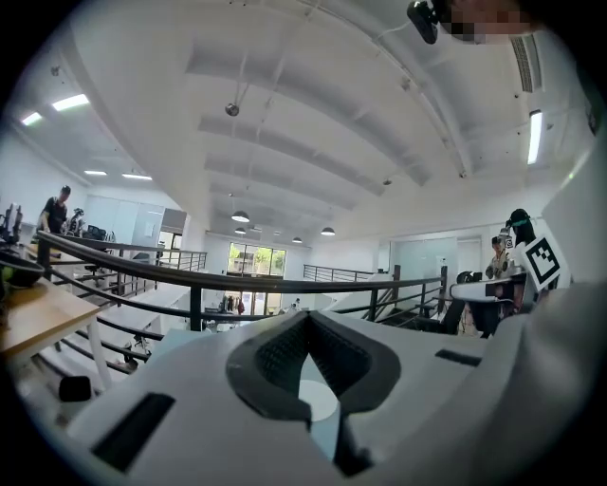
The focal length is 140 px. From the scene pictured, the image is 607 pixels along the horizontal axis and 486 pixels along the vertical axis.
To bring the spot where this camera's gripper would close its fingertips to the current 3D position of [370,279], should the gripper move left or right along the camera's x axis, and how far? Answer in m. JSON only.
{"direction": "right", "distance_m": 1.642}

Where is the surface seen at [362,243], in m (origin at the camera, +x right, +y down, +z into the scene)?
(2.221, 0.086, 5.307)

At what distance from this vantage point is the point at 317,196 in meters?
5.15

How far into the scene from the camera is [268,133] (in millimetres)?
2746

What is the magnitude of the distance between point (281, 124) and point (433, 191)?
4.37 meters

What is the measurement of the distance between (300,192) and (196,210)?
372.5 cm

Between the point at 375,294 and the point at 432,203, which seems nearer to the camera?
the point at 375,294

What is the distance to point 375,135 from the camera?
2.35 metres

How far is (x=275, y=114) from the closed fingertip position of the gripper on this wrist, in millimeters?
3330

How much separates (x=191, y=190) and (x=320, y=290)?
14.824 ft

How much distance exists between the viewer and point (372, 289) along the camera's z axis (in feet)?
4.01

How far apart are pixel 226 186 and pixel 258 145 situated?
8.543 feet

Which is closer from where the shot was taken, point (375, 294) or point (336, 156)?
point (375, 294)

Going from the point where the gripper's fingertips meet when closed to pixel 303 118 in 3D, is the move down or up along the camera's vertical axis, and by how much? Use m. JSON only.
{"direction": "up", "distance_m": 2.452}

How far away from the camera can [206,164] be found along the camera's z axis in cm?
357.8

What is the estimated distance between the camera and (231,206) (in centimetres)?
595.5

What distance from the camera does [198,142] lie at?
266.8 cm

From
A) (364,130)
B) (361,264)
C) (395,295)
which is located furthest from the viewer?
(361,264)

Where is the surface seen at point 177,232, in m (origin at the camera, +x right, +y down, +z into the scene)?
(-4.460, -0.322, 4.055)

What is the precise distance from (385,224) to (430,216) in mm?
1465

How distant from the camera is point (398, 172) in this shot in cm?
326.3

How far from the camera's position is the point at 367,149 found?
2.86 m

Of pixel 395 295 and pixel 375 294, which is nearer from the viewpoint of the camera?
pixel 375 294

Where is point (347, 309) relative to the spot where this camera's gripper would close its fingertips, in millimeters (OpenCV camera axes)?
(346, 521, 995)

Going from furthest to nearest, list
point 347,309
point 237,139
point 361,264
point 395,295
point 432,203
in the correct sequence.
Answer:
point 361,264, point 395,295, point 432,203, point 237,139, point 347,309

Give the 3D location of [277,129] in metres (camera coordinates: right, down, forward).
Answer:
(-0.600, -2.423, 2.620)

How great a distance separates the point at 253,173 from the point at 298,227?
3.79 metres
